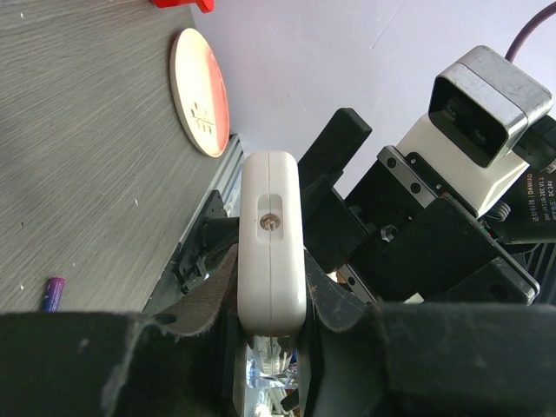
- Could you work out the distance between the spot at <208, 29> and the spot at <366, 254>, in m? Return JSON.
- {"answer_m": 0.592}
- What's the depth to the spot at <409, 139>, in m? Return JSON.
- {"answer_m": 0.192}
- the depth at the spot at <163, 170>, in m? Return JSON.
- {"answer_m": 0.452}
